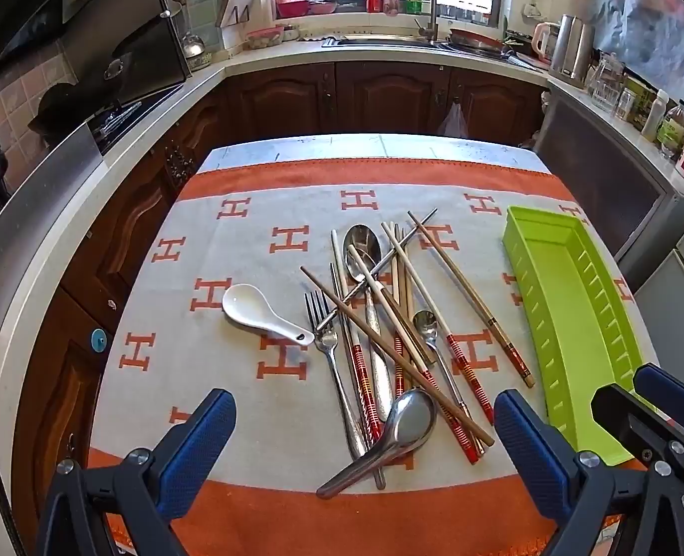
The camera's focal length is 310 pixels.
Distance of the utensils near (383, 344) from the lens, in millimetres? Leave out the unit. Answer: 259
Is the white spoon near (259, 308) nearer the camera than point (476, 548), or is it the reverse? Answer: point (476, 548)
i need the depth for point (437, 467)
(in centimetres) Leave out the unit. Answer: 19.9
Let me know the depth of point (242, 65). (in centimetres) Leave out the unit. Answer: 76.4
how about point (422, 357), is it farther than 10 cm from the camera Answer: yep
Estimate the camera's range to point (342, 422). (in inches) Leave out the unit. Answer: 9.0
